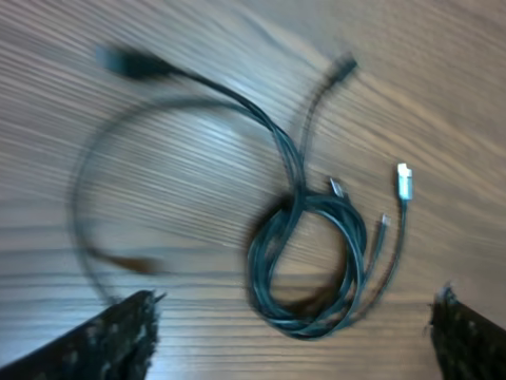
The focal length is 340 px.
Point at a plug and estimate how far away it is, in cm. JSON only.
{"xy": [137, 64], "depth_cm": 21.4}
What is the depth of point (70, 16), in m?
0.20
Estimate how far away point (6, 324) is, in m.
0.21
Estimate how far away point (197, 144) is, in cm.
23.4
